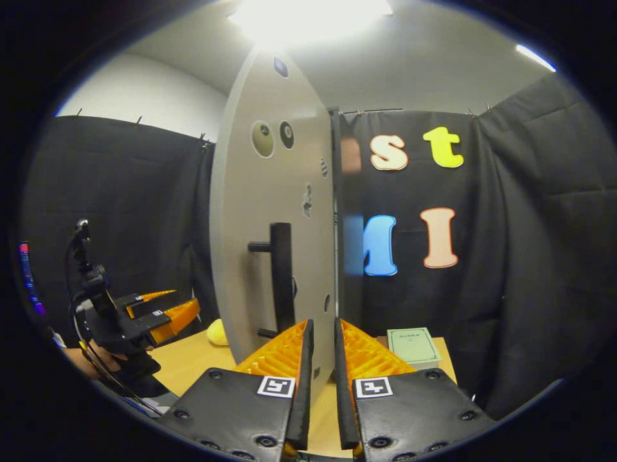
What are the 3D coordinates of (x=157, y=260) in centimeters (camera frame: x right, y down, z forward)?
(-74.7, 15.4, 79.4)

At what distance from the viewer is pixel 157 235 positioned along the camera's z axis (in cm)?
80.4

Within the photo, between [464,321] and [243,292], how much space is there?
98.3 centimetres

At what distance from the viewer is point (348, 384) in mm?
60

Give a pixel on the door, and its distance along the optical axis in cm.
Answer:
[247, 256], 12.5 cm

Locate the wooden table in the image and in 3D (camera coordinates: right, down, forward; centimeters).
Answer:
(189, 362), at (-35.2, 41.7, 38.9)

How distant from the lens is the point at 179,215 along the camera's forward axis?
87.8 cm

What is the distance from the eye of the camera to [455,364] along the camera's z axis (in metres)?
0.599

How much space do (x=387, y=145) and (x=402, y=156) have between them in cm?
9.1

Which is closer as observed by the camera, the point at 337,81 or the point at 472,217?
the point at 472,217

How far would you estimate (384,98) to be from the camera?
92.8 cm

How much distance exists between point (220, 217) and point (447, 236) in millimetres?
875

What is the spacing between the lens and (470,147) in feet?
2.217

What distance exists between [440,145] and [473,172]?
8.54 inches

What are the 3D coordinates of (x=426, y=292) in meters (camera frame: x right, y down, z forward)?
(0.495, 0.298, 0.724)

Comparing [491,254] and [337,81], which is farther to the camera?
[337,81]

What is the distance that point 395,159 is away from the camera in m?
0.819

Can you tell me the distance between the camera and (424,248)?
0.745m

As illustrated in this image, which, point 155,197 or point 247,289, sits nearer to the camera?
point 247,289

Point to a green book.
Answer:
(414, 346)
